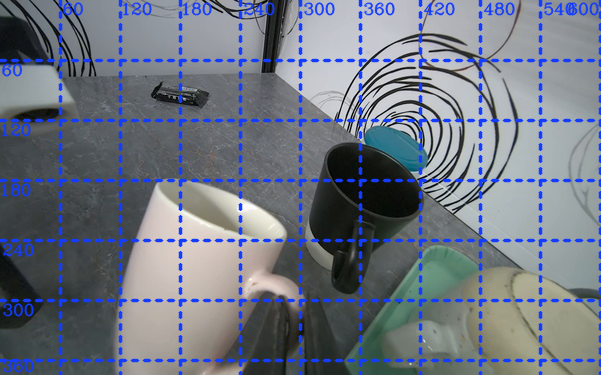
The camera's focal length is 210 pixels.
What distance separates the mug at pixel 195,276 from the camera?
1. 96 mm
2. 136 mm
1.
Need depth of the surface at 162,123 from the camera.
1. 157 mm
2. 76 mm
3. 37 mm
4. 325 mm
4.
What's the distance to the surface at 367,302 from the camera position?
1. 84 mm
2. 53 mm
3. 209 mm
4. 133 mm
3.
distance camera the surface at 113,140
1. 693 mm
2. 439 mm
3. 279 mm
3.
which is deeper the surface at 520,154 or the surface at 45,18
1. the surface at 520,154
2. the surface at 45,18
2.
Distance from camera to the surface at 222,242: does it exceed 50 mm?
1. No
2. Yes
2.
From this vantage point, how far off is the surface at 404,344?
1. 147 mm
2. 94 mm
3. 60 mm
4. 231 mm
1.
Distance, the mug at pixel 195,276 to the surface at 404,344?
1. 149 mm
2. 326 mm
1.
